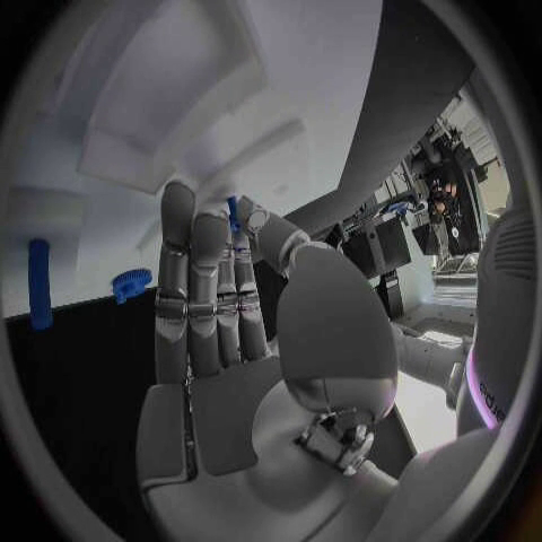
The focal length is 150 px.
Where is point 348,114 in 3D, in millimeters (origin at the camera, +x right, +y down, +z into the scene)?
(61, -94, 82)

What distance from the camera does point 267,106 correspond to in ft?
0.21

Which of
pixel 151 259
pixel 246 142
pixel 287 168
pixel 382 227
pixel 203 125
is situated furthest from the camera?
pixel 382 227

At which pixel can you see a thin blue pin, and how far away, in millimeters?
(233, 212), 117 millimeters

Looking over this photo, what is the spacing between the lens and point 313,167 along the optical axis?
140 millimetres

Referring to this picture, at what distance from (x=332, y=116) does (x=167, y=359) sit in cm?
16.3

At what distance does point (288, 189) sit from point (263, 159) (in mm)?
66

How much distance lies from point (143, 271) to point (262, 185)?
182 millimetres

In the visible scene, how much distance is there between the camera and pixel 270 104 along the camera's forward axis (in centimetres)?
6.5

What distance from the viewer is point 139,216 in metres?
0.09

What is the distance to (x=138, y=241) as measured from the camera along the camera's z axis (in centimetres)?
11.3

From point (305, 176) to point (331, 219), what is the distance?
0.35 m

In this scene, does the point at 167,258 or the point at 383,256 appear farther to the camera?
the point at 383,256

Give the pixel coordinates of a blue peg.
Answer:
[41, 283]

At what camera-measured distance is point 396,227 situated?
0.85m

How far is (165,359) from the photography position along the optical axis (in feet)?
0.21

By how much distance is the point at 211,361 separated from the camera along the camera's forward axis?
0.268ft

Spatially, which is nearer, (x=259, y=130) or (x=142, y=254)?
(x=259, y=130)

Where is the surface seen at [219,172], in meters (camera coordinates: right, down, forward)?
(-0.034, -0.056, 0.097)
